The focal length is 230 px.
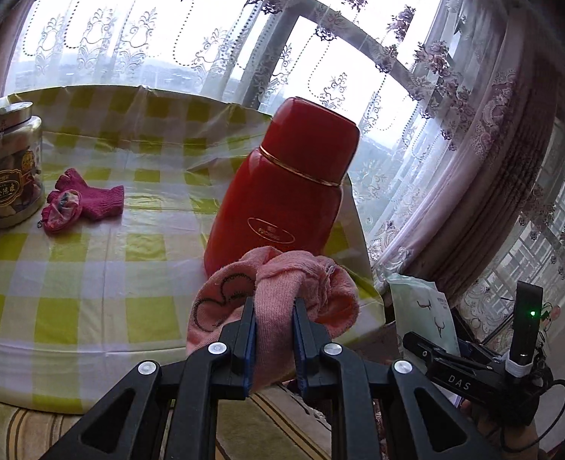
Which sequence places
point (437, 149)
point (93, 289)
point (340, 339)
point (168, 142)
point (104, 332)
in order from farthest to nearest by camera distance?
point (437, 149) → point (168, 142) → point (340, 339) → point (93, 289) → point (104, 332)

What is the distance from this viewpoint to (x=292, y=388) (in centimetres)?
21.5

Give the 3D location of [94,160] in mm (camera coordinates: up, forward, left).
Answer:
(156, 364, 400)

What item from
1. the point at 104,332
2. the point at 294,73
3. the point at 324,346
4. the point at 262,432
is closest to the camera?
the point at 324,346

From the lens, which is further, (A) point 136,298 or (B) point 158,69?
(B) point 158,69

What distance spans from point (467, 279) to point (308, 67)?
1635 mm

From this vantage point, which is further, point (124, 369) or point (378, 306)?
point (378, 306)

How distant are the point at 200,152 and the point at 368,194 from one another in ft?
2.42

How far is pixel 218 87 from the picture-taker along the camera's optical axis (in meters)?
0.55

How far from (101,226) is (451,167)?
1358 mm

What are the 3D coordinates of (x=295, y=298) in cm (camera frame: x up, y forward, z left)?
(-3.4, 11.1, -0.7)

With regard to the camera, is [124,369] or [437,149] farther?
[437,149]

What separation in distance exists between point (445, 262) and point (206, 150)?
1722 mm

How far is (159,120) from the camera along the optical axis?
0.47 metres

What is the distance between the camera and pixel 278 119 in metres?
0.20

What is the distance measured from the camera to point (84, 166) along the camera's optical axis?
0.34 meters

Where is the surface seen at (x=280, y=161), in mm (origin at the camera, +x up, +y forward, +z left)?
(60, 200, 1)

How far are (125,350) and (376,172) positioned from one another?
3.314ft

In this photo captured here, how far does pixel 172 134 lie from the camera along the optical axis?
19.74 inches

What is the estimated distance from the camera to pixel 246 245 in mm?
218

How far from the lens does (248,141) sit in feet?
1.80

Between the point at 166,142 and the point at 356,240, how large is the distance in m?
0.48

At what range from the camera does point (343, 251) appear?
16.18 inches
